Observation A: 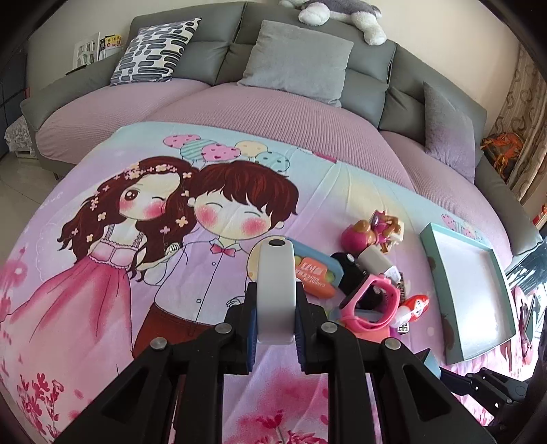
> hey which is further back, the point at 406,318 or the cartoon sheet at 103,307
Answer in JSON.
{"result": "point at 406,318"}
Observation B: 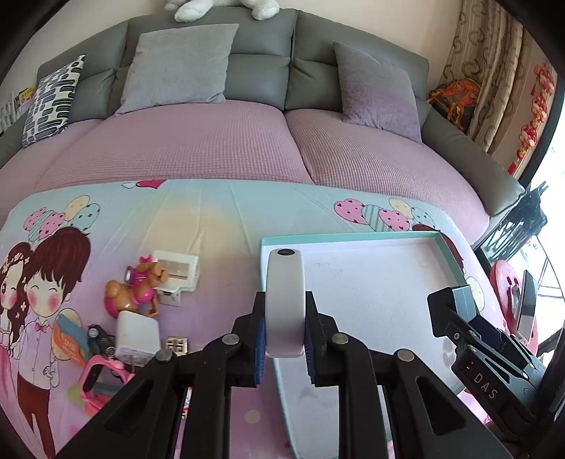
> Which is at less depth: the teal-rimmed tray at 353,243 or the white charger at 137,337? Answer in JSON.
{"result": "white charger"}
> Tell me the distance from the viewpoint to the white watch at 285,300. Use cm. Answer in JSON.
{"result_cm": 9.5}
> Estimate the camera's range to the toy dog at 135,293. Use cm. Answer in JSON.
{"result_cm": 16.0}
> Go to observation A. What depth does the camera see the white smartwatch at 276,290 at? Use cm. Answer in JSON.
{"result_cm": 9.8}
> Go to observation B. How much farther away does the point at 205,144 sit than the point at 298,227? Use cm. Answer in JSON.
{"result_cm": 11.5}
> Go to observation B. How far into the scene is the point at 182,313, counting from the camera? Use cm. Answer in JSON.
{"result_cm": 19.4}
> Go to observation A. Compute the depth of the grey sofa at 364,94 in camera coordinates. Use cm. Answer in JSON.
{"result_cm": 71.6}
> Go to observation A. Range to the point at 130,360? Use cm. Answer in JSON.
{"result_cm": 12.2}
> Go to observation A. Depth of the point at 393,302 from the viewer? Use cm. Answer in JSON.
{"result_cm": 17.2}
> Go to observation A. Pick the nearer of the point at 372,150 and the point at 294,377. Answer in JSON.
{"result": "point at 294,377"}
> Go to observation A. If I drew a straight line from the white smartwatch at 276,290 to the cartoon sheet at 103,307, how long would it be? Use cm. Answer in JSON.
{"result_cm": 17.0}
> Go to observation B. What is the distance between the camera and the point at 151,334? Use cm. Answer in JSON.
{"result_cm": 15.4}
